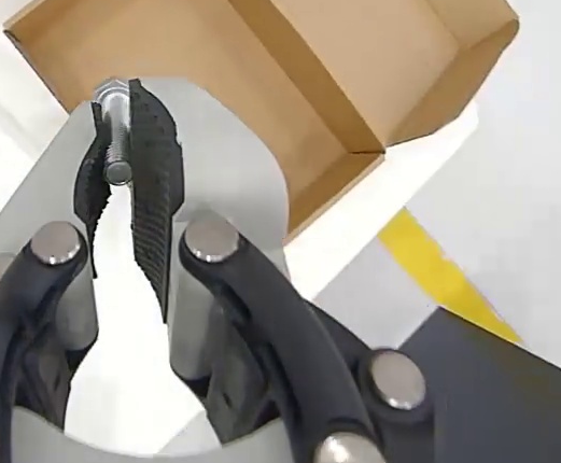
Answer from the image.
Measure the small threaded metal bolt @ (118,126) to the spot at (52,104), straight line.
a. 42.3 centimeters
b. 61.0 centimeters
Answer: a
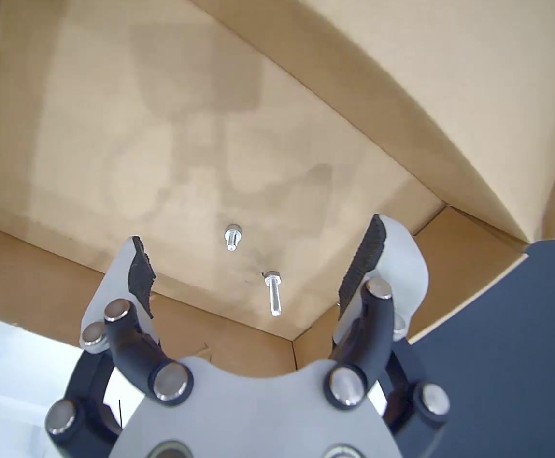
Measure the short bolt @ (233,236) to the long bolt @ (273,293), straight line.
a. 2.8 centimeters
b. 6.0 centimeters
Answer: b
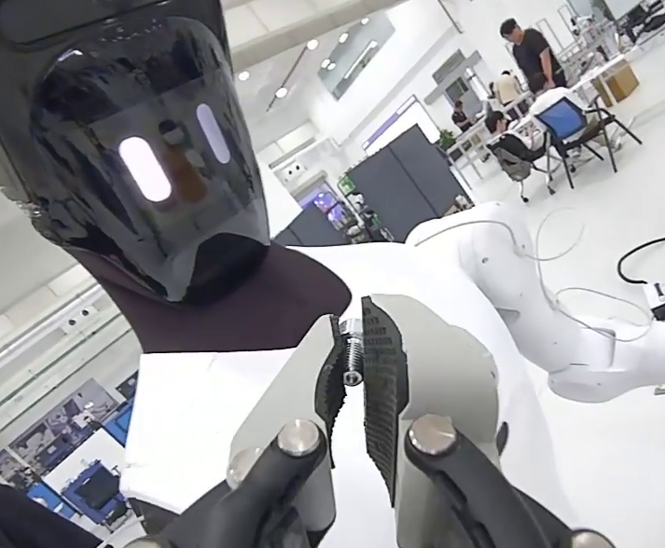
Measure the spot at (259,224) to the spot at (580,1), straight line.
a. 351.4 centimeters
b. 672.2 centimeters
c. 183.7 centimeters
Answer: b
